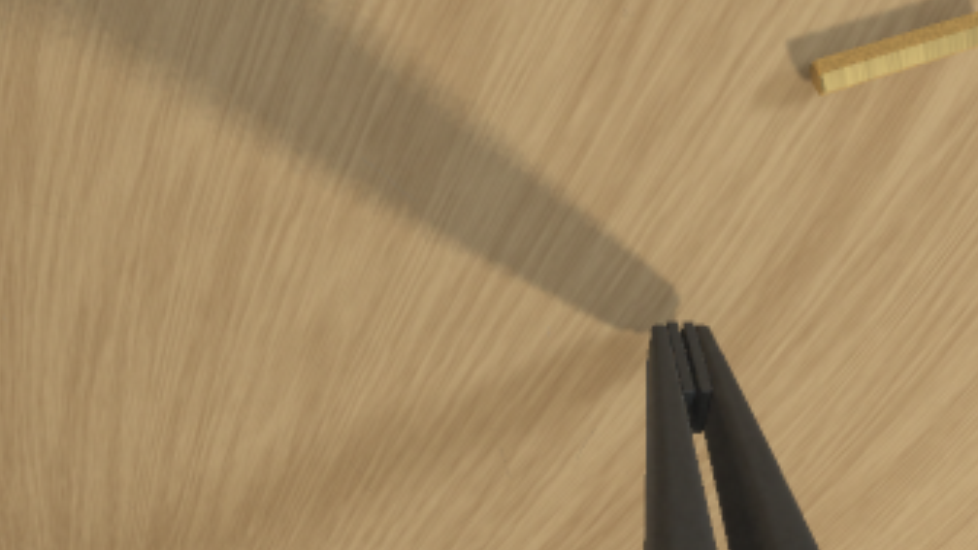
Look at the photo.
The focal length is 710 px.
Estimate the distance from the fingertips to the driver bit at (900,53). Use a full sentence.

Distance from the claw tips to the driver bit at (900,53) is estimated at 7.4 centimeters.

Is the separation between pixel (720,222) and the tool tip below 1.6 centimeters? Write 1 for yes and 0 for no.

0

